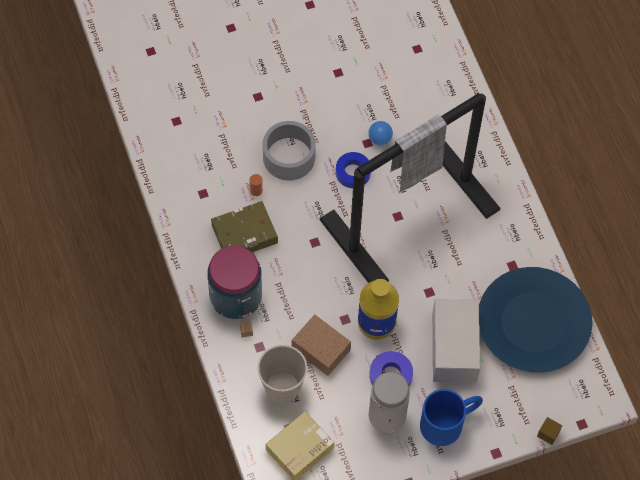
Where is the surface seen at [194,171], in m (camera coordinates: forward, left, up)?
(3.220, 0.217, 0.118)

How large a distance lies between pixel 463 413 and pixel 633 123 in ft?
4.873

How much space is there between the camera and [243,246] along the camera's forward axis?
10.266ft

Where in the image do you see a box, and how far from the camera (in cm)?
(455, 340), 302.4 cm

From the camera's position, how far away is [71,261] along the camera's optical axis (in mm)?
4092

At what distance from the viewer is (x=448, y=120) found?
293.6cm

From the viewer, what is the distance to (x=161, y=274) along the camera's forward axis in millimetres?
4082

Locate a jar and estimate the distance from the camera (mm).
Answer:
[389,402], 2907 mm

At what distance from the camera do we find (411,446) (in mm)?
3011

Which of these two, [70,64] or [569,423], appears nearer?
[569,423]

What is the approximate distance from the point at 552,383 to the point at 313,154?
1.845 feet

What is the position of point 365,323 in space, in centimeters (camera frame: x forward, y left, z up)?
(304.8, -7.4, -13.7)

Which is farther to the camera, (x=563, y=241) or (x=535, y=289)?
(x=563, y=241)

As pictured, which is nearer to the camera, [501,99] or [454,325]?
[454,325]

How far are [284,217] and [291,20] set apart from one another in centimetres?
39.5

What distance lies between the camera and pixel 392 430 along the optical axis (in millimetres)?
3007

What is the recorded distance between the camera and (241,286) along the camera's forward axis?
9.851ft

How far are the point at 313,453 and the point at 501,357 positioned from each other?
35.4cm

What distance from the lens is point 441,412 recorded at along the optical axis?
9.948 feet
